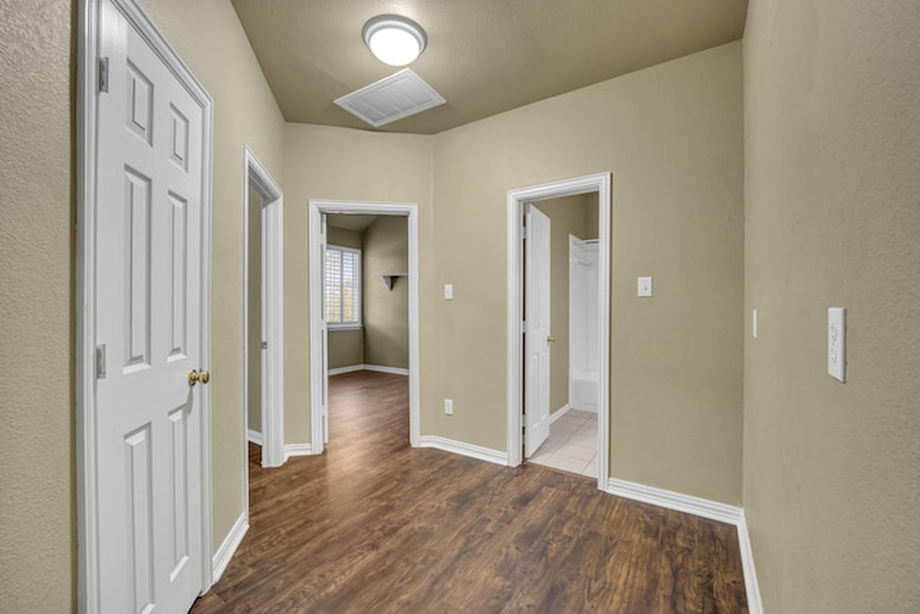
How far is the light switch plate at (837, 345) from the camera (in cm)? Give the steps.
Endpoints: (836, 307), (836, 380)
True span ≈ 12.4 cm
Apparent span = 380 − 307 = 73 px
Focal length ≈ 420 px
Depth = focal length × true span ÷ apparent span = 420 × 12.4 ÷ 73 = 71.3 cm
